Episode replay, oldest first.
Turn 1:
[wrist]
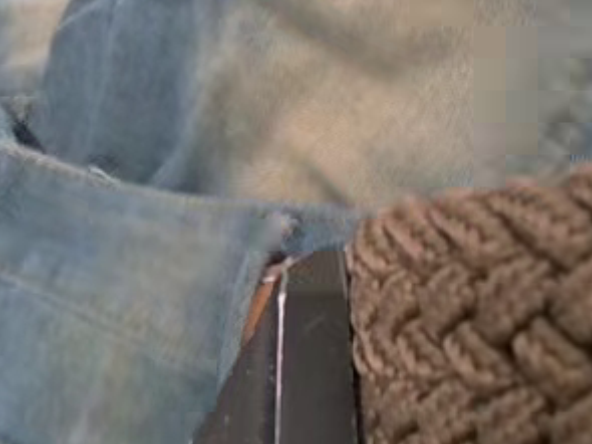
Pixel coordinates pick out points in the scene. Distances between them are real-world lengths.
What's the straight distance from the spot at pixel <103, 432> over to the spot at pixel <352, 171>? 8.8 centimetres or so.
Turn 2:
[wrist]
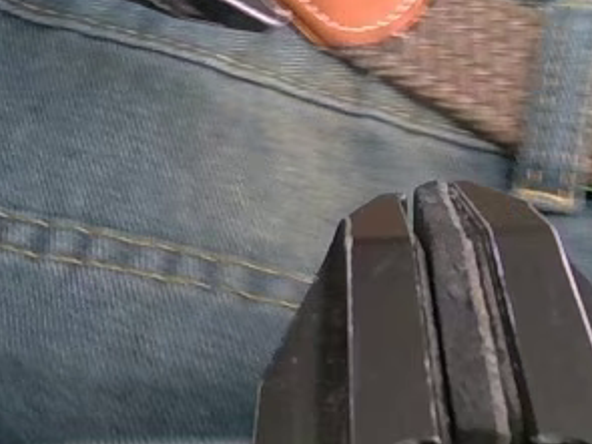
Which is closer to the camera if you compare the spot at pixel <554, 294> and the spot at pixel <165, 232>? It looks like the spot at pixel <554, 294> is nearer.
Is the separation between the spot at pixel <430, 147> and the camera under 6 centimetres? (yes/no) No.
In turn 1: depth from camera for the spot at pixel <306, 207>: I'd estimate 18.0 centimetres.
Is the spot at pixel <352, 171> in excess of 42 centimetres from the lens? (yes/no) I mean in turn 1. No.
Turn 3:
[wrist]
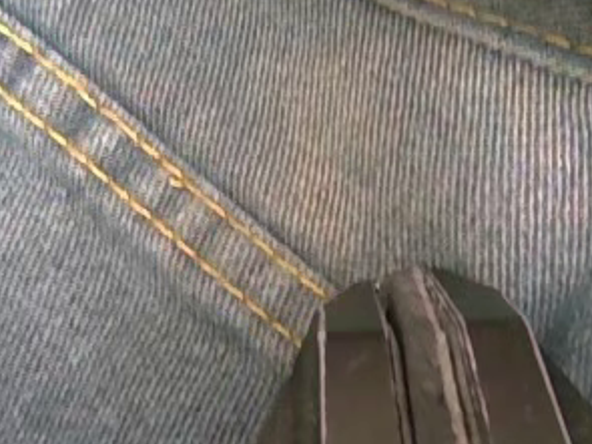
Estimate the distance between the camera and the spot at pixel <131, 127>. Somewhere near 10.8 centimetres.
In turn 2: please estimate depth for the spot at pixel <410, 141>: Close to 13.1 centimetres.
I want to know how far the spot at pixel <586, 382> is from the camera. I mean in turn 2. It's about 5.9 centimetres away.
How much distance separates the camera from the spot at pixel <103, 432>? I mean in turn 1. Roughly 19.4 centimetres from the viewpoint.
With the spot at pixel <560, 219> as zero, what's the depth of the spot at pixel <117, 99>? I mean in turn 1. It's 17.2 centimetres farther away.
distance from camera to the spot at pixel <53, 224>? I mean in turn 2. About 14.0 centimetres from the camera.
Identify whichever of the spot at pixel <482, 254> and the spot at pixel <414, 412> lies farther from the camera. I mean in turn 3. The spot at pixel <482, 254> is the more distant one.
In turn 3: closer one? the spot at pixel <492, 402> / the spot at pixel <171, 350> Going with the spot at pixel <492, 402>.
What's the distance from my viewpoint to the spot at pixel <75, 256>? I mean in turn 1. Its depth is about 22.0 centimetres.
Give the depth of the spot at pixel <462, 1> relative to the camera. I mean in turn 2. I'd say 13.9 centimetres.
